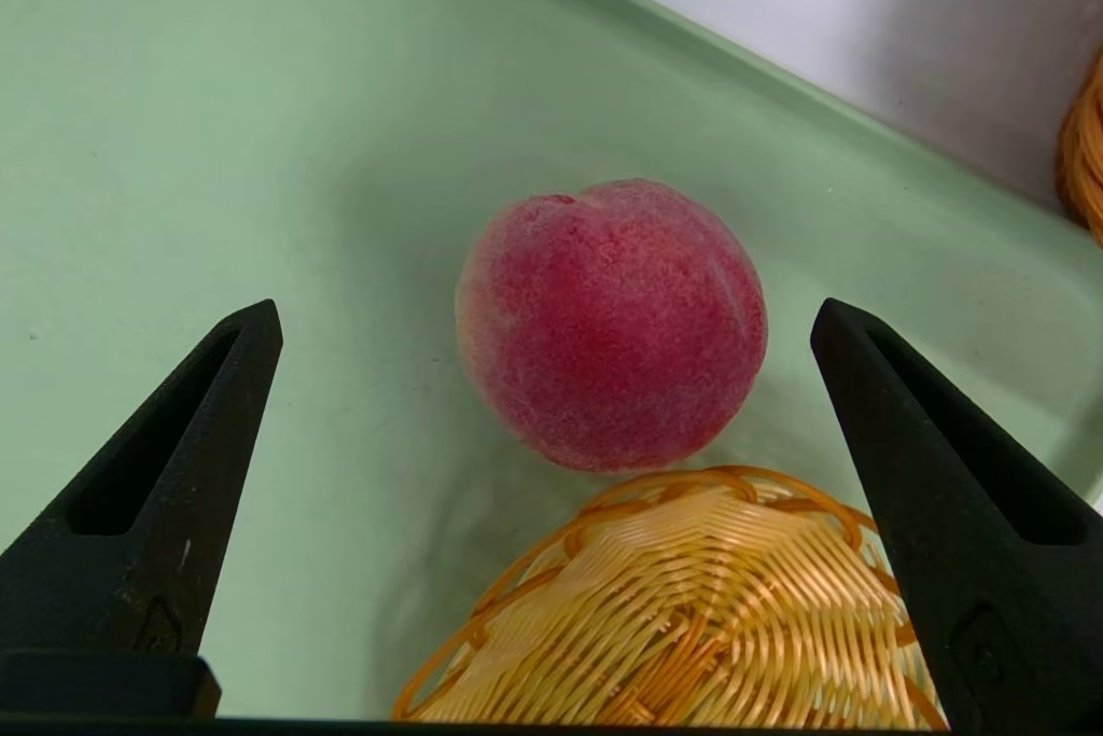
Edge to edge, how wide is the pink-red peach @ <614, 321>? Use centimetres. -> 6.6cm.
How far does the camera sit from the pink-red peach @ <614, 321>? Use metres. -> 0.134m.
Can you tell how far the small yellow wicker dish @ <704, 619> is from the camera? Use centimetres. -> 18.8cm.
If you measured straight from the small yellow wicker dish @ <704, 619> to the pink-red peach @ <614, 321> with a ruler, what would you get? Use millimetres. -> 101mm.
